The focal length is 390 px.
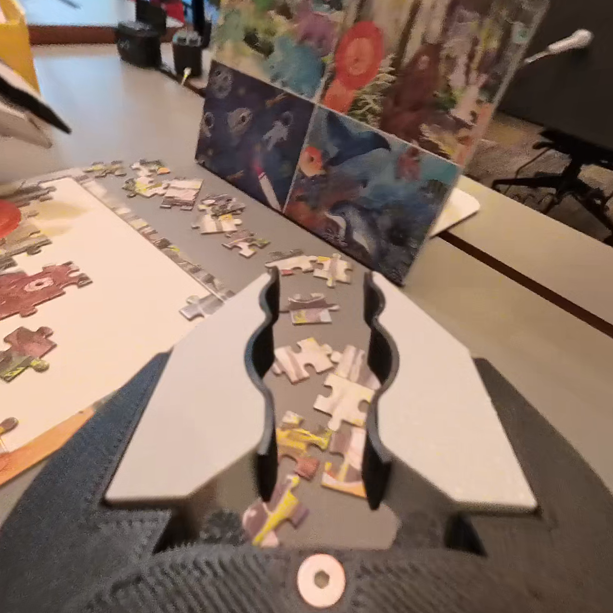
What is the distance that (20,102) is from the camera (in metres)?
0.36

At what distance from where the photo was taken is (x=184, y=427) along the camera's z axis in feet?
0.25

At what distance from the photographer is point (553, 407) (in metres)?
0.27

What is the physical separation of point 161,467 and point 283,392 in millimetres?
194

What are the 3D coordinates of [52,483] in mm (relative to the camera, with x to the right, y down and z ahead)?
(-42, 29, 67)

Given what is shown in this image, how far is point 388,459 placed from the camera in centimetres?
6.9

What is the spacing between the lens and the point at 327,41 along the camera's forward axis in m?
0.34

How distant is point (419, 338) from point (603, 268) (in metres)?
0.45

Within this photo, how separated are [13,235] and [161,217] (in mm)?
119

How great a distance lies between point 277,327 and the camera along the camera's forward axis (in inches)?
11.93

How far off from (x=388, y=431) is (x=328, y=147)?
340 mm

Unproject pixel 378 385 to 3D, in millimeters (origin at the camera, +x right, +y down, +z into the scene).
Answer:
(51, 56, 272)

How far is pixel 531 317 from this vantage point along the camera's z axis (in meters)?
0.34

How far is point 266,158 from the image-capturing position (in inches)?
16.37

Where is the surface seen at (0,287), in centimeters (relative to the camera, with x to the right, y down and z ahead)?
(-22.4, -1.3, 29.9)

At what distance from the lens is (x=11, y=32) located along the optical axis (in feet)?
1.57
